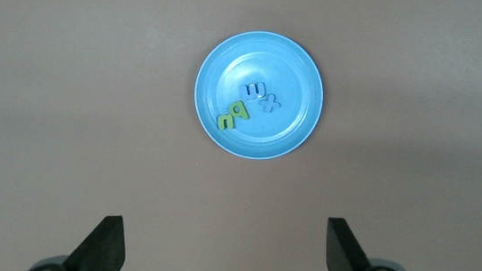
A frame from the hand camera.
How far off is the blue cross-shaped letter seen at column 271, row 103 from whoever took this picture, in cm? 55.2 centimeters
From this vantage point, how far off is the blue plate seen at column 258, row 87, in cm? 55.2 centimeters
Quick check: the blue plate seen at column 258, row 87 wider than 16 centimeters? yes
how far away is the blue cross-shaped letter seen at column 271, row 103 from the blue plate seen at column 258, row 87
Give it in cm. 3.2 centimeters
